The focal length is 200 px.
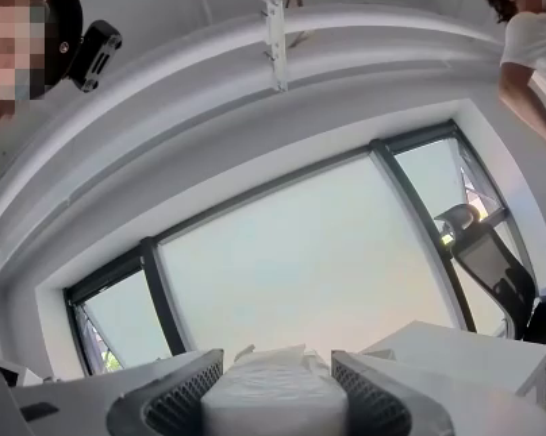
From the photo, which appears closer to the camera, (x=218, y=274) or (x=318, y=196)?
(x=218, y=274)

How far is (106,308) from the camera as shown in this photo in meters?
1.210

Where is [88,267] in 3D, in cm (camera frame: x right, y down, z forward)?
(-128.5, 28.8, 111.3)

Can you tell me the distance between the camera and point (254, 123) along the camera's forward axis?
1.100m

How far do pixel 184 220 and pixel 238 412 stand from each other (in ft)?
4.355

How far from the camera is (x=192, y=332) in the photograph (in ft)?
3.533

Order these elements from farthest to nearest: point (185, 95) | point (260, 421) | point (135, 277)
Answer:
point (135, 277) > point (185, 95) > point (260, 421)

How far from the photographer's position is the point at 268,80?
0.880 meters

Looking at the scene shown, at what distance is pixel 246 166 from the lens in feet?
3.471

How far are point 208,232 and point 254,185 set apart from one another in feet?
1.386

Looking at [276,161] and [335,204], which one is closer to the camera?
[276,161]

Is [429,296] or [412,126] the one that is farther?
[412,126]

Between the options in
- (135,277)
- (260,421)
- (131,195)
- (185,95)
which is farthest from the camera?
(135,277)

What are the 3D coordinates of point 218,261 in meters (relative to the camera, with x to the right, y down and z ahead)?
(-0.343, 0.262, 1.227)

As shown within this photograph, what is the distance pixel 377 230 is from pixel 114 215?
1570 mm

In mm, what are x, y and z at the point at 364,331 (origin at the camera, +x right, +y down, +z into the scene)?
(538, 646, 1004)

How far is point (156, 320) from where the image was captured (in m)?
1.179

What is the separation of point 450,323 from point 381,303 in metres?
0.545

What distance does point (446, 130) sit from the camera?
135.6cm

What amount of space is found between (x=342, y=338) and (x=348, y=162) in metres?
1.142

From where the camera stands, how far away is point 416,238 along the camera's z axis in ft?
3.797

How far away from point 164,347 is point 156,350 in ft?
0.287

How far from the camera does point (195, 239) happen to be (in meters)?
1.291
